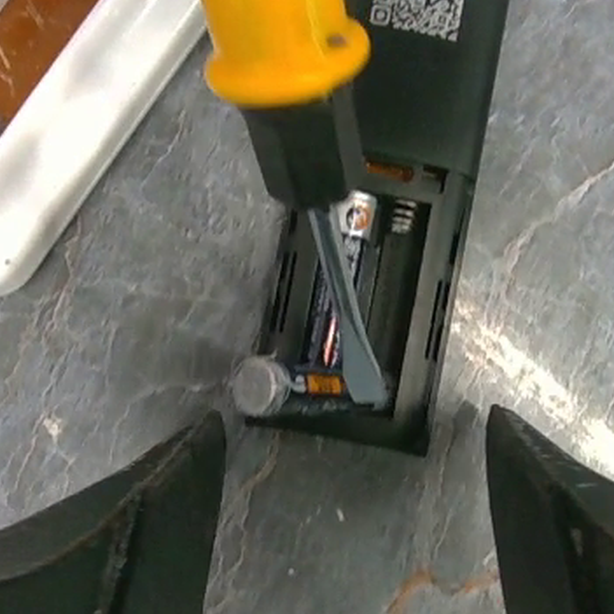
- Give the horizontal offset in the image from the fingertips to the screwdriver located at column 286, row 62. In metres, please.
- 0.006 m left
